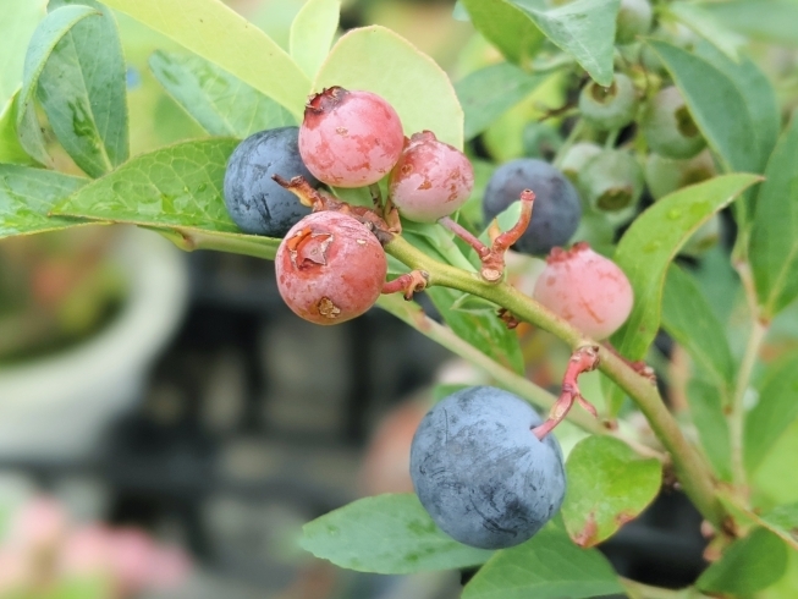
Measured from the camera, the pink unripe blueberry @ (330, 268) is twelve centimetres away.
A string stretched from the green unripe berry @ (676, 172) to the ripe blue blueberry @ (486, 468) would measure seven centimetres.
In this image, the depth of the ripe blue blueberry @ (486, 468) is roughly fourteen centimetres.
The fruit stem @ (607, 366) sits fourteen centimetres from the camera.
The green leaf @ (170, 197) lies at roughly fourteen centimetres from the camera.
Between point (20, 135) and the green unripe berry @ (676, 172), the one more in the foreground is point (20, 135).
